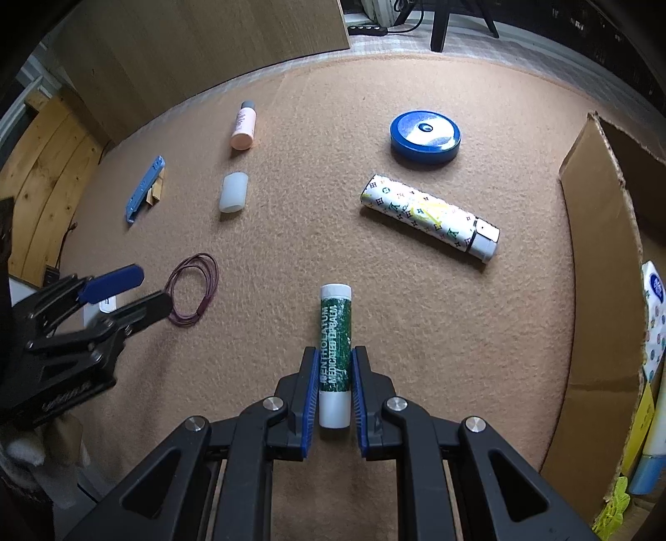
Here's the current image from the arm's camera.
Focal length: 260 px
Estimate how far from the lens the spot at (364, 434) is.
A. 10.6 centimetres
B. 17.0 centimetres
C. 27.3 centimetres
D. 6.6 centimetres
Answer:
D.
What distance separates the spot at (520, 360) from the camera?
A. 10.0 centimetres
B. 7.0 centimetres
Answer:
A.
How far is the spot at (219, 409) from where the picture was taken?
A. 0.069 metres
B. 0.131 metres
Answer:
B.
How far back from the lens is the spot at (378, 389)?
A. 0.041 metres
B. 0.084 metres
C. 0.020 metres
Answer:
B.
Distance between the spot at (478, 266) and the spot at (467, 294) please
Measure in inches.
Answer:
0.7 inches.
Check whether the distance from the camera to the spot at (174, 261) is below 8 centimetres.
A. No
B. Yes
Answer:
A.
